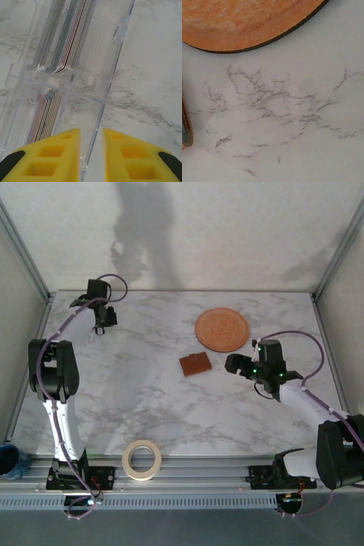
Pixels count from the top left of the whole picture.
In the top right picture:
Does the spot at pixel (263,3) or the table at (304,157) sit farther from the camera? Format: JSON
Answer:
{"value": "spot at pixel (263,3)"}
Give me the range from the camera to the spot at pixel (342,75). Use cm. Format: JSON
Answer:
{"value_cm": 18.8}
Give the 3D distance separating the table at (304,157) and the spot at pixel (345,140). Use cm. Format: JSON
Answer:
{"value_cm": 2.9}
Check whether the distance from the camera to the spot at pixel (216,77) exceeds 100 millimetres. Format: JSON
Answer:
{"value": true}
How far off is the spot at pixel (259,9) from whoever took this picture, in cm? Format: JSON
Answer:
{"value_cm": 21.8}
